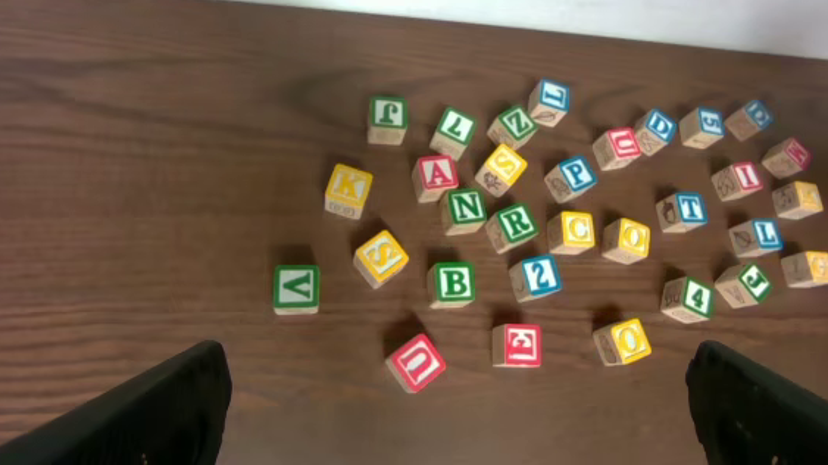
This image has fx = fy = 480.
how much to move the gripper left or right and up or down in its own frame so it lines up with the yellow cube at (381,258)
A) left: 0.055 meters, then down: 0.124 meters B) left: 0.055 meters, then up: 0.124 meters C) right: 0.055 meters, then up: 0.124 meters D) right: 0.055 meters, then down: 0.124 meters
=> A
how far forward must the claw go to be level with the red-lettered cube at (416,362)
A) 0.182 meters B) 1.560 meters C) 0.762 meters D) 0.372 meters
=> A
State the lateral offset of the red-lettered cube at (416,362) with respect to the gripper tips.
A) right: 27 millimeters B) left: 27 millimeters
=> B
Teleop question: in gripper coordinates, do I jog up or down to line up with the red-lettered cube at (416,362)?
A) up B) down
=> B
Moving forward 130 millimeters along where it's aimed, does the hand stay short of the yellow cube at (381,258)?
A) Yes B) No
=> A
